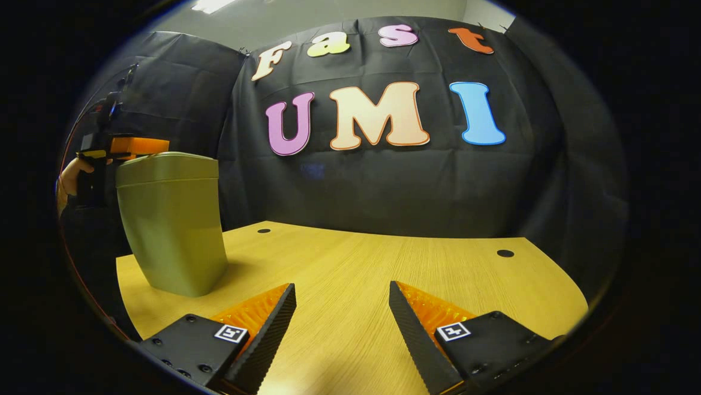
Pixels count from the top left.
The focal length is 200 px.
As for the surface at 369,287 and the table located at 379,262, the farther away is the table located at 379,262.
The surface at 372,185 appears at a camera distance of 66.9 cm.
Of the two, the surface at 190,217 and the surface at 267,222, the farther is the surface at 267,222.
